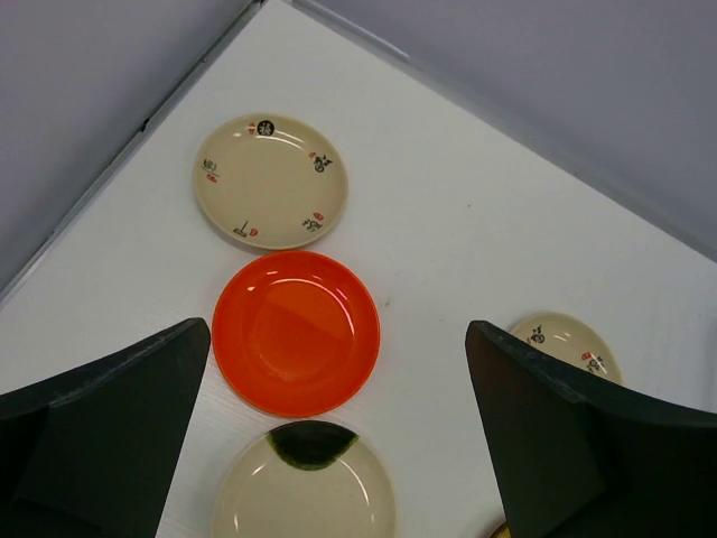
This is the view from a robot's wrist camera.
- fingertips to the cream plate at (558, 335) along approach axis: 0.171 metres
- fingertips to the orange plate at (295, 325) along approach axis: 0.141 metres
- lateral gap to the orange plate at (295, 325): left by 0.050 metres
